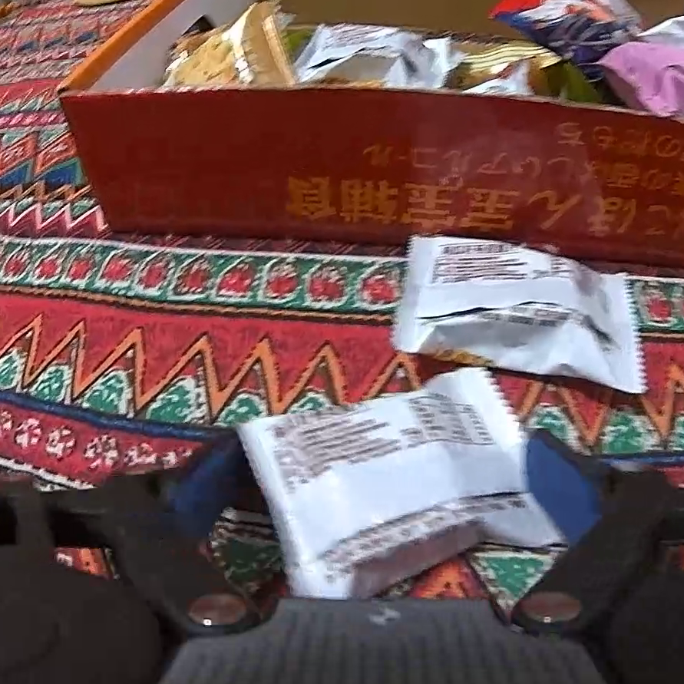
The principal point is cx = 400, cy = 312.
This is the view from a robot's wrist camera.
in camera coordinates (x right, y down, z forward), what is the position of the white packet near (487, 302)? use centimeters.
Answer: (3.2, 0.0, 18.0)
